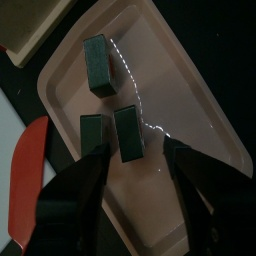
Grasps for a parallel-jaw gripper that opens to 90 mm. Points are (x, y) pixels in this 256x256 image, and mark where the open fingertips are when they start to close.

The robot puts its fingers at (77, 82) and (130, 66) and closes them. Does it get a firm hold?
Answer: Yes

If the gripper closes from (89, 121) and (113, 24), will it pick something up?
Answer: No

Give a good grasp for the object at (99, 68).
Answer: [[84, 79], [123, 67]]

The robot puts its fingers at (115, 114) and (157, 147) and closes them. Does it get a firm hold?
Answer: No

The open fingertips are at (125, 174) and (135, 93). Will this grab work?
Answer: Yes

